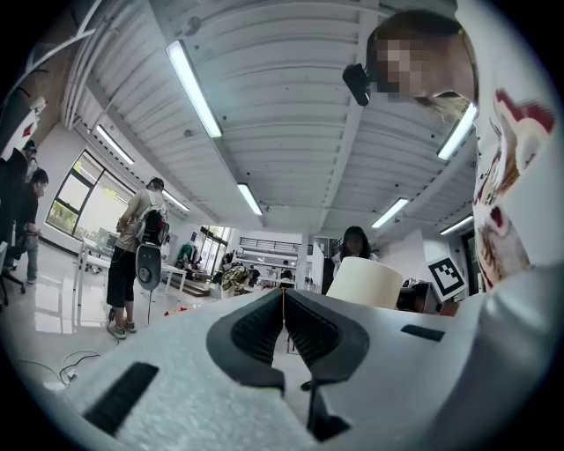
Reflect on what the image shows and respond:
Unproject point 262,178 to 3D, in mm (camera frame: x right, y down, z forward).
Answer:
(-416, -963, 2683)

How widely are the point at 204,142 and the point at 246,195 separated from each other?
1.29m

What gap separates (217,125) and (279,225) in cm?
379.1

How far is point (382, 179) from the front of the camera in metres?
2.12

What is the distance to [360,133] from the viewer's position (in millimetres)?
1475

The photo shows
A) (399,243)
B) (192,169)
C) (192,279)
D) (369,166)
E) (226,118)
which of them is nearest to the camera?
(226,118)

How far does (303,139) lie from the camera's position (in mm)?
1764

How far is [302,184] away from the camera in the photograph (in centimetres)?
269.7

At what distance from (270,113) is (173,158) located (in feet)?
7.85

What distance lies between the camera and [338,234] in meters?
4.38

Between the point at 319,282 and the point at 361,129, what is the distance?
5917mm

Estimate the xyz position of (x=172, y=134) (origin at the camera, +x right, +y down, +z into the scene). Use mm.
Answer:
(-1985, -1631, 1712)

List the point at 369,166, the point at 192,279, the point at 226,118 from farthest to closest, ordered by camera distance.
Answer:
the point at 192,279
the point at 369,166
the point at 226,118

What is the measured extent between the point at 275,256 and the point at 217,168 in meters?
3.05

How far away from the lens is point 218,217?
4942 millimetres

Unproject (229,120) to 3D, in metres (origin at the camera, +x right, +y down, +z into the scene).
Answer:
(-0.759, -1.509, 1.559)

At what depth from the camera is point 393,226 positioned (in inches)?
139.19

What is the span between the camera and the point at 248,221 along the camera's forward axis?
494.2cm

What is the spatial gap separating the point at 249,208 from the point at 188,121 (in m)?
2.75

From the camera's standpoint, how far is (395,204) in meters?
2.04

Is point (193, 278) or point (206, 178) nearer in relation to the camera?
point (206, 178)

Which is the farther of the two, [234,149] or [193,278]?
[193,278]

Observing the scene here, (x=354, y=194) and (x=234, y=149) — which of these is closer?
(x=234, y=149)
